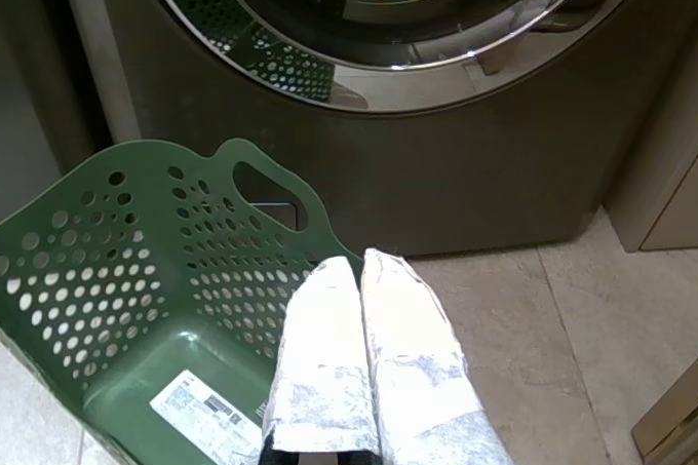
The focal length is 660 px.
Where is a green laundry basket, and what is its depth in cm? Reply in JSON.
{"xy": [133, 277], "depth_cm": 80.9}
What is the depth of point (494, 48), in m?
0.67
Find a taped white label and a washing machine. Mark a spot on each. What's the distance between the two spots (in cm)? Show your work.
Taped white label: pixel (202, 416), depth ≈ 83.6 cm
Washing machine: pixel (435, 62), depth ≈ 67.8 cm
Offset across the image ≈ 47.3 cm
Depth offset = 83.6 - 67.8 = 15.8 cm
Distance = √(offset across the image² + depth offset²) = √(47.3² + 15.8²) = 49.9 cm
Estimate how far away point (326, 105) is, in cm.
71.8
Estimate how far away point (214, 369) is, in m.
0.87
